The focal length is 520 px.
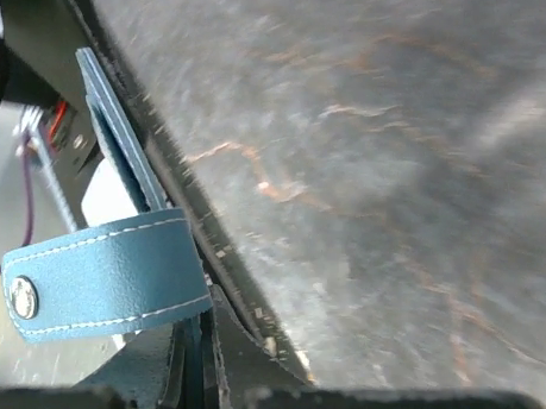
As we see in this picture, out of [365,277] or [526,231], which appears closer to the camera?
[526,231]

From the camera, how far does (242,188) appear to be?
344 mm

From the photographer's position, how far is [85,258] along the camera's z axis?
9.7cm

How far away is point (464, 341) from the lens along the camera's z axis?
25.2cm

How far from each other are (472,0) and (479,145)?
67mm

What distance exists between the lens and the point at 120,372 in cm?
8.0

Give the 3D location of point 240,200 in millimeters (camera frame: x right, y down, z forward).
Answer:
(-23, -2, 344)

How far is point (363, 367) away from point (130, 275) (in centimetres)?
21.7

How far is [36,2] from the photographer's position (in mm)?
156

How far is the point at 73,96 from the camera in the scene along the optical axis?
17.6 centimetres

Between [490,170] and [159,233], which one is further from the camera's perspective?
[490,170]

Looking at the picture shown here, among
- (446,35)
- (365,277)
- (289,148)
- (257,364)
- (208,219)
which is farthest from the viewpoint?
(208,219)

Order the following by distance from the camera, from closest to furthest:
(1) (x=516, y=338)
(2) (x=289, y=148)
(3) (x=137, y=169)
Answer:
(3) (x=137, y=169) < (1) (x=516, y=338) < (2) (x=289, y=148)

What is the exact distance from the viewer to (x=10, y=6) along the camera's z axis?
0.550 ft

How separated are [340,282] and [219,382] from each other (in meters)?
0.22

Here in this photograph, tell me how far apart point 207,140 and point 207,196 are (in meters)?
0.04

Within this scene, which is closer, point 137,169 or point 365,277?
point 137,169

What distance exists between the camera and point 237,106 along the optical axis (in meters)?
0.35

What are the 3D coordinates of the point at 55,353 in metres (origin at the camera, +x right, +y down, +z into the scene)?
(-0.223, 0.153, 0.493)

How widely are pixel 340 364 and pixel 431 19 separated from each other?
0.609 ft

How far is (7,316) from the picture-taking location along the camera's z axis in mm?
567

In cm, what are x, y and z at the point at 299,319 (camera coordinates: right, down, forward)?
(1.5, 7.0, 31.1)

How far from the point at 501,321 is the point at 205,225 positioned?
198mm
